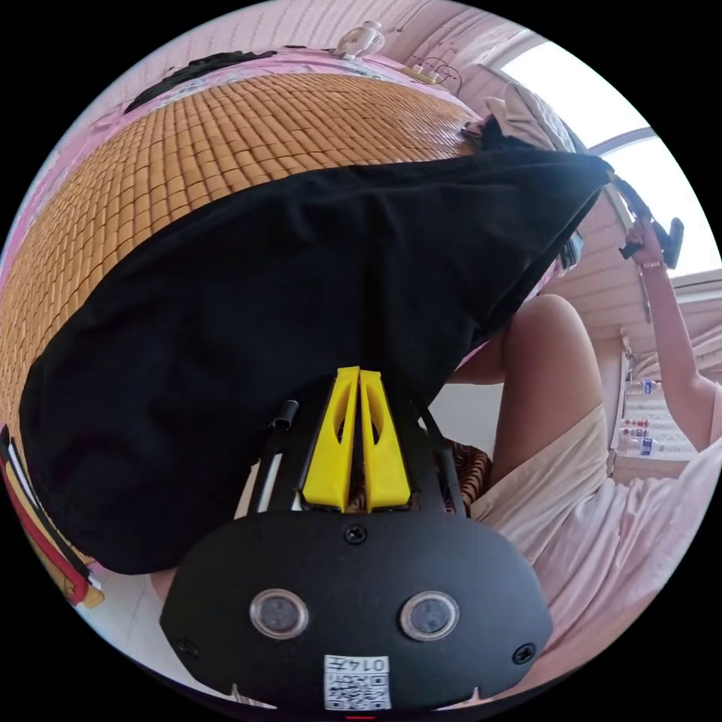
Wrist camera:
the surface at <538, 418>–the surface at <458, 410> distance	90.5 centimetres
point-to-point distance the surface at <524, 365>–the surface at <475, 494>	27.9 centimetres
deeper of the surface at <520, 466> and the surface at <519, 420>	the surface at <519, 420>
